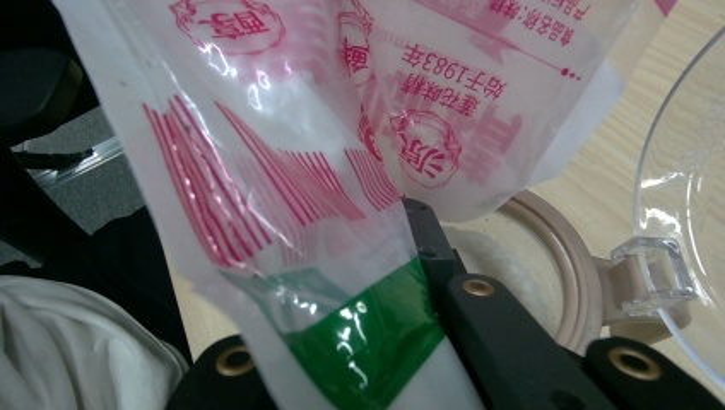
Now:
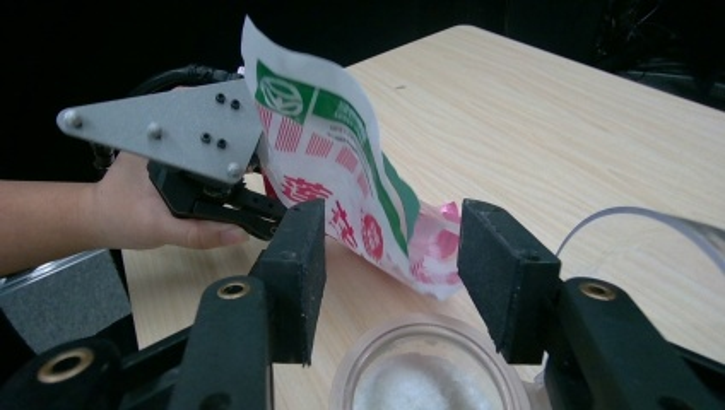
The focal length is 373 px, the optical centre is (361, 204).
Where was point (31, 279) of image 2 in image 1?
[79, 171]
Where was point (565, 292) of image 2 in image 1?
on the gripper
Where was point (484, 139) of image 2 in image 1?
out of view
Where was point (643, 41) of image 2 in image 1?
out of view
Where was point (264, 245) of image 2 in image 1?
hidden
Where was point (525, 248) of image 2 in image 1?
on the gripper
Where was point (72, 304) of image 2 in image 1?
[119, 195]
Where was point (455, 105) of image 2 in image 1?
out of view
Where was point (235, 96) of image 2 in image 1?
out of view
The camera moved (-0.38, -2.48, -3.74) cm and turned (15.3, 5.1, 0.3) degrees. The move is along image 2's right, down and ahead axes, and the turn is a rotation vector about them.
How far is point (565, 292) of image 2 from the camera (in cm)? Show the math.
In image 1: it moves with the camera, so can't triangulate
Estimated depth ≈ 6.8 cm
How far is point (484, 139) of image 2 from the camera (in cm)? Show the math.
In image 1: out of view, so can't triangulate
Estimated depth ≈ 40.6 cm
